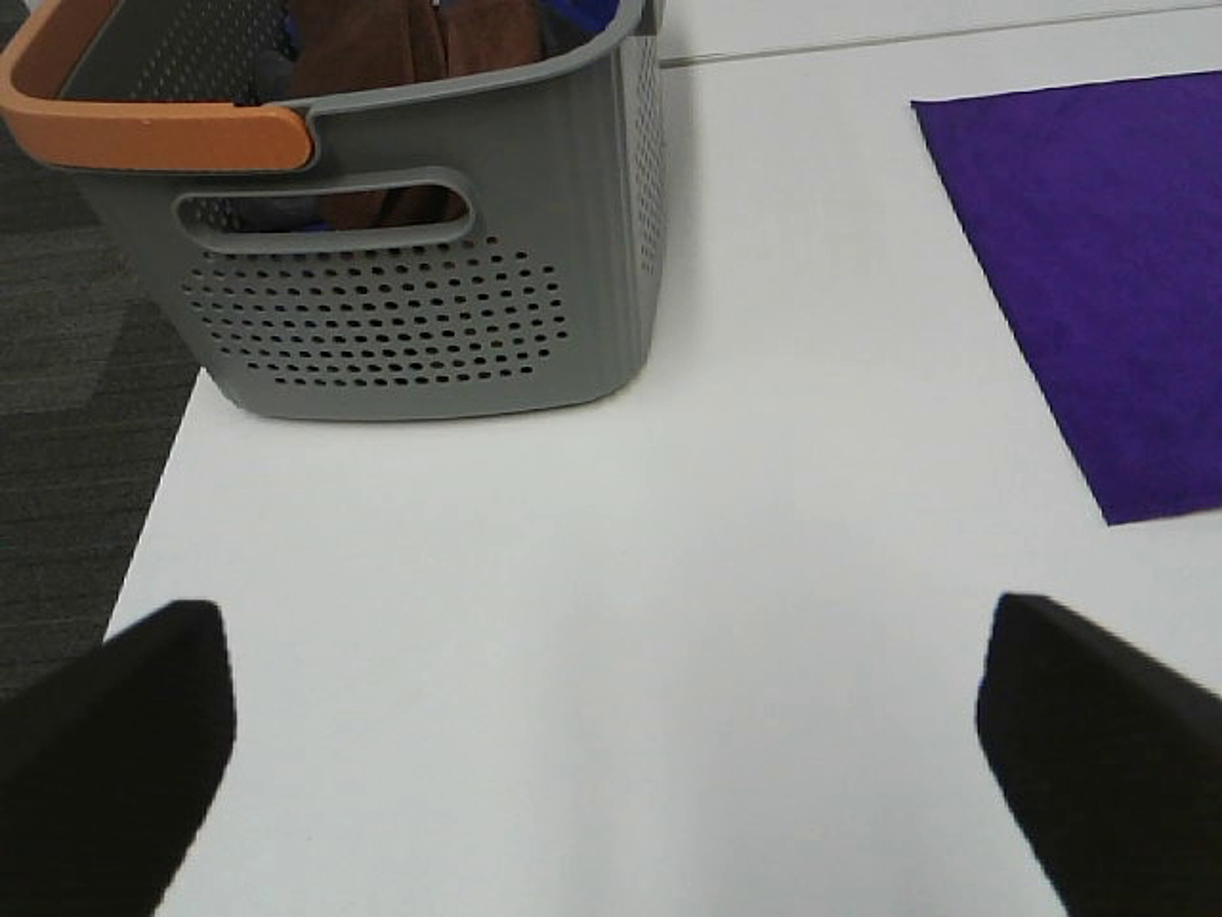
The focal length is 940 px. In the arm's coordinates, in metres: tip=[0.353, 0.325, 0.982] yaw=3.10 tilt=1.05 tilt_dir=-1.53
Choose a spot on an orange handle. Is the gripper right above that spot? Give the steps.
Orange handle: pixel (155, 115)
Spot straight below the gripper: below the picture
Offset right in the picture ≈ -0.173 m
Offset up in the picture ≈ 0.249 m
Picture right, in the arm's axes = (cos(yaw), sin(yaw)) = (cos(3.10), sin(3.10)) = (-0.999, 0.042)
Picture up, in the arm's axes = (-sin(yaw), cos(yaw)) = (-0.042, -0.999)
Move = offset right × picture right + offset up × picture up = -0.173 × (-0.999, 0.042) + 0.249 × (-0.042, -0.999) = (0.162, -0.256) m
Goal = tip + move = (0.353, 0.325) + (0.162, -0.256) = (0.515, 0.069) m
Distance to move = √(0.162² + (-0.256)²) = 0.303 m
Lined up (within 0.02 m)? 0.303 ≥ 0.02, so no
